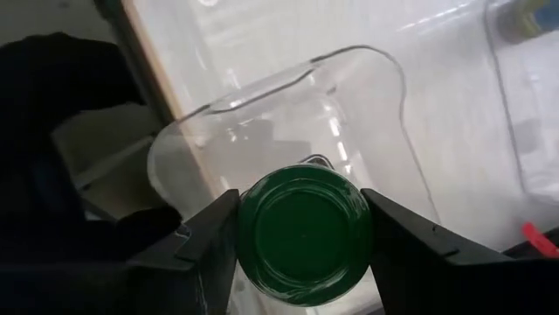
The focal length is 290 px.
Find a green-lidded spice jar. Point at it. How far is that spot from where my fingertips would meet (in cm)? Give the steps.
Where the fingertips would meet: pixel (305, 205), depth: about 10.9 cm
Green-lidded spice jar: pixel (304, 229), depth: about 8.8 cm
Forward = object depth - fingertip depth = 8.8 - 10.9 = -2.1 cm
Right of the fingertips: about -0.2 cm
Down from the fingertips: about 0.4 cm
Distance = sqrt(forward^2 + right^2 + down^2) = sqrt((-2.1)^2 + (-0.2)^2 + 0.4^2) = 2.1 cm
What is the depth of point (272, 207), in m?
0.089
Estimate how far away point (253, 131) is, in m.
0.281
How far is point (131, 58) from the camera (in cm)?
26.8
